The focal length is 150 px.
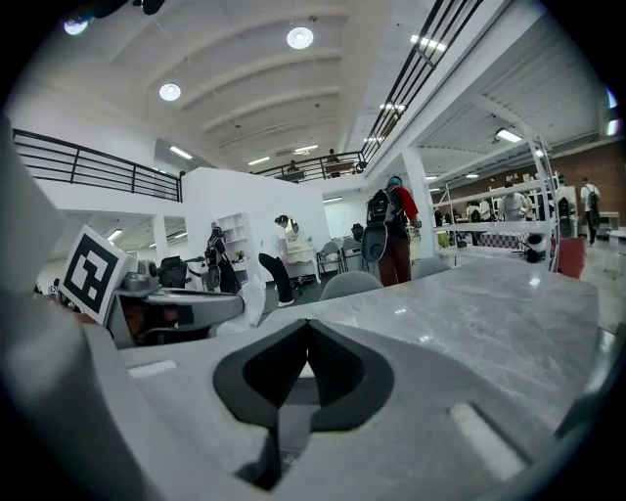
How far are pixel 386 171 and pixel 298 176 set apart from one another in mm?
2774

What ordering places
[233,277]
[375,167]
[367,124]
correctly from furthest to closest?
1. [367,124]
2. [375,167]
3. [233,277]

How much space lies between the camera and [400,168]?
3.209 m

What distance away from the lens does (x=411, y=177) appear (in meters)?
2.300

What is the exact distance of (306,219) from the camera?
3326mm

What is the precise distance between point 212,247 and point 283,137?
5277 mm

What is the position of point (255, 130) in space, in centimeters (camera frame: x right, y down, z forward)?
(-210.6, -446.1, 455.8)

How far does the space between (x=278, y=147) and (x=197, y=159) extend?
3.342 meters

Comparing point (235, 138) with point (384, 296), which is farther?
point (235, 138)

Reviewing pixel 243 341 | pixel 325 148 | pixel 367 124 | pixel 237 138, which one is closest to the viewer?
pixel 243 341

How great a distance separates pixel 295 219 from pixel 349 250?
1.417 m

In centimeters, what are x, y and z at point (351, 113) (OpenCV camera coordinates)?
(129.6, -432.2, 366.9)

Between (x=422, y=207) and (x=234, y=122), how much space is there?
20.187 ft

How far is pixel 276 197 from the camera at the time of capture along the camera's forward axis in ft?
10.739

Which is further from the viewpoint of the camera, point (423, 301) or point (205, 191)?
point (205, 191)

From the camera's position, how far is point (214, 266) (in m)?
2.523

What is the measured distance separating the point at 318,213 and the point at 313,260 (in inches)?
43.17

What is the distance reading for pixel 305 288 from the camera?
288.5 cm

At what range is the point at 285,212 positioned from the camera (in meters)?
3.309

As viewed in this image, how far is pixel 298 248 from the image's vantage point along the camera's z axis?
3.133 meters

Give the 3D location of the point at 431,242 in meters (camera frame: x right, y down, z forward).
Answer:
(2.138, -0.099, 2.192)

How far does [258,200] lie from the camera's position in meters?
3.245
